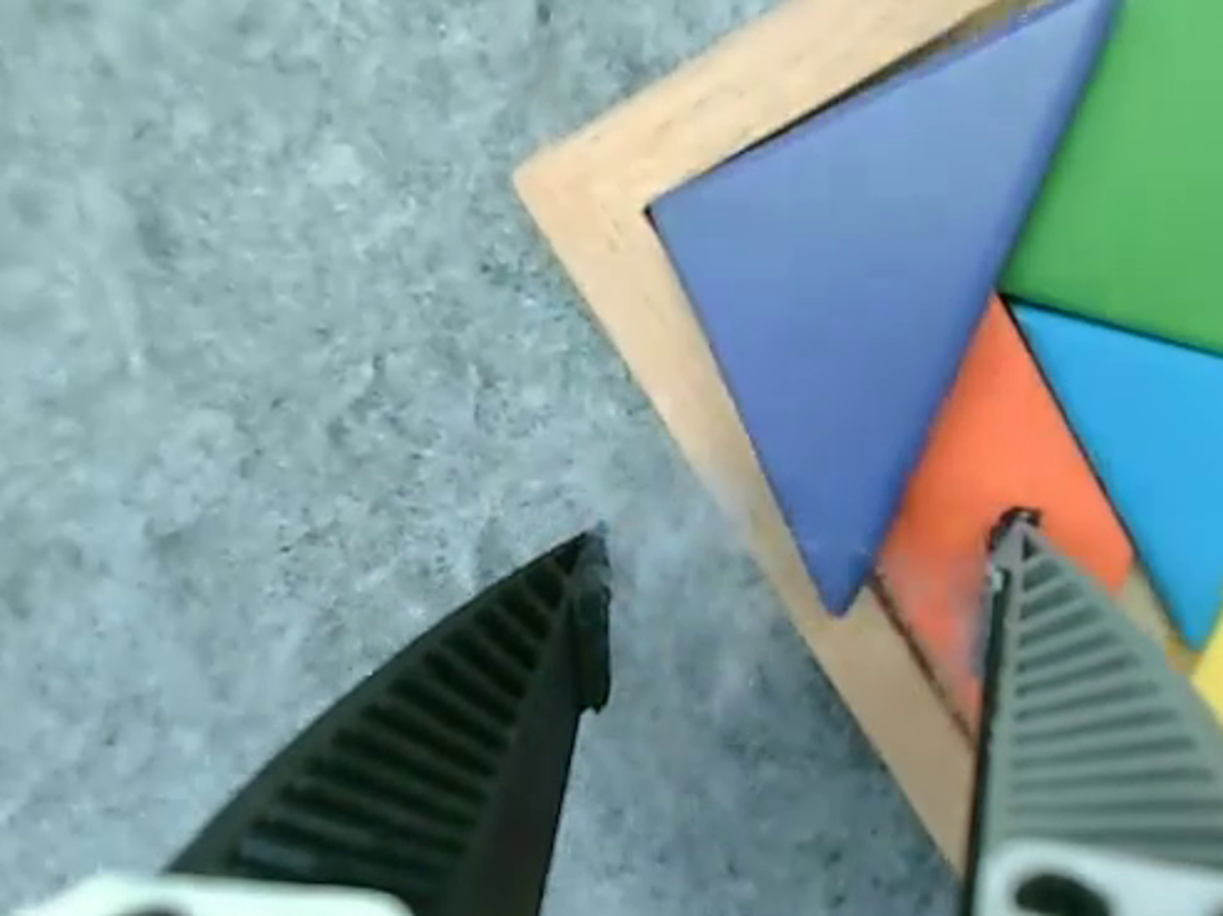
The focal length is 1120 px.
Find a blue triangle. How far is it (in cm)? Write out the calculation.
Location: (837, 254)
Opposite edges: (707, 176), (985, 300)
Span in pixels = √((985 − 707)² + (300 − 176)²) = 304 px
Real span ≈ 3.0 cm
Distance = focal length × real span ÷ span in pixels = 1120 × 3.0 ÷ 304 = 11.1 cm
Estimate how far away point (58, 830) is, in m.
0.155
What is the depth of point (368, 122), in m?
0.119
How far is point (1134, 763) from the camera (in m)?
0.087
